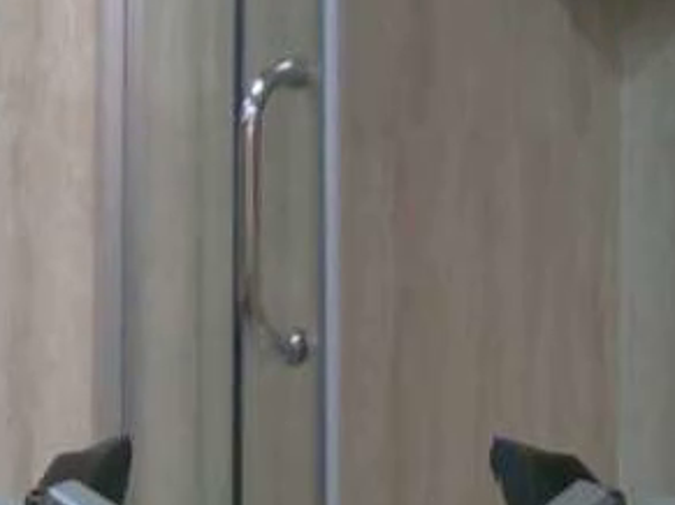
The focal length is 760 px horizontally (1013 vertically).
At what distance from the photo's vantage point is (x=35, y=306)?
828mm

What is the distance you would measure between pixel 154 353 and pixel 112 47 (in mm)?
273

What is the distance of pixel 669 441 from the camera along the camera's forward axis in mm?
1181

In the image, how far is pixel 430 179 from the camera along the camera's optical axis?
1085mm

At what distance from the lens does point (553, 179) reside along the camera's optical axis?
3.907 feet

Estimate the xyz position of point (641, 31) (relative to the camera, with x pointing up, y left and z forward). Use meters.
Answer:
(0.267, -0.477, 1.233)

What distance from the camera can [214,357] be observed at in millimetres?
914

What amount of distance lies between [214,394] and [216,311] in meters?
0.08

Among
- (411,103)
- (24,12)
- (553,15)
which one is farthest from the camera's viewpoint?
(553,15)

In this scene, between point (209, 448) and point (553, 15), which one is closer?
point (209, 448)

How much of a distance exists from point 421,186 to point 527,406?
31.4 cm

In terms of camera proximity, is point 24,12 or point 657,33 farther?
point 657,33

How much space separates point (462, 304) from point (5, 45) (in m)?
0.67

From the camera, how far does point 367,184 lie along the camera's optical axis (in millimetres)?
1036

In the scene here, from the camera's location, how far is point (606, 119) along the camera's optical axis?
123.9 centimetres

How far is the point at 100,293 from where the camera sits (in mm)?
854

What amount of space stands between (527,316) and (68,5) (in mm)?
742

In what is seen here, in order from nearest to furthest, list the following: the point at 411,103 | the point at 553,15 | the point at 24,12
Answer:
the point at 24,12
the point at 411,103
the point at 553,15

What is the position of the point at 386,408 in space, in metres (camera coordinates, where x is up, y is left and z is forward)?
(-0.161, -0.061, 1.057)

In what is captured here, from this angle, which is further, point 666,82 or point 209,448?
point 666,82

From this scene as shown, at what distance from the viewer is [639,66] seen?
1.23 meters

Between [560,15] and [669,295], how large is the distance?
1.183 feet

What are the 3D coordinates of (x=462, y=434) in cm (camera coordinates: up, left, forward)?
(-19.7, -17.5, 112.2)
